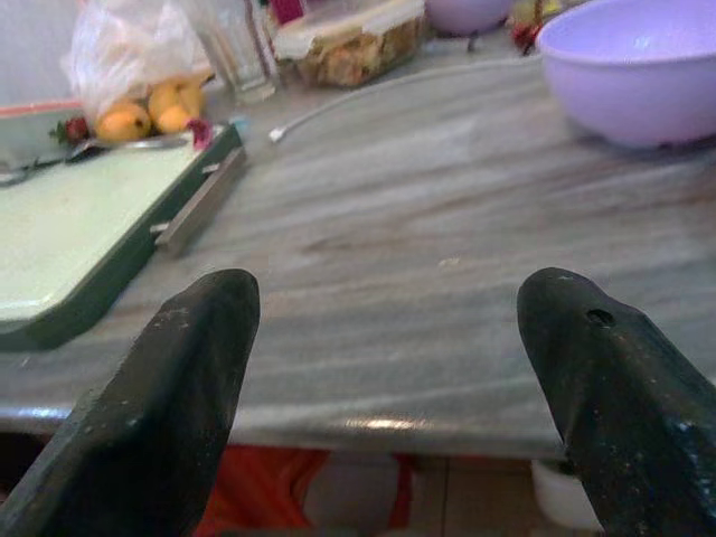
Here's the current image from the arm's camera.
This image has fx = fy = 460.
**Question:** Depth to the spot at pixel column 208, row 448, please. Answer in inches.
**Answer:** about 2.8 inches

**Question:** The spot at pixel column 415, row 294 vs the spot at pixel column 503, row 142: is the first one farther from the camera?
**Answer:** no

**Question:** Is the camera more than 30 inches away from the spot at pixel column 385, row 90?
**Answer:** no

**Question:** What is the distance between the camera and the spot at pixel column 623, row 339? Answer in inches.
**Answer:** about 2.6 inches

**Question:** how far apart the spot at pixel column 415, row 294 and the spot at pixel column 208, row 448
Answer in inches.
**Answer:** about 6.5 inches

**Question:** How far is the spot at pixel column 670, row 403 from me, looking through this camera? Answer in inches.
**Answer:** about 2.2 inches

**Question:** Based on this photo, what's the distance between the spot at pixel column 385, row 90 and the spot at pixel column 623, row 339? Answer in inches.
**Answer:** about 18.0 inches

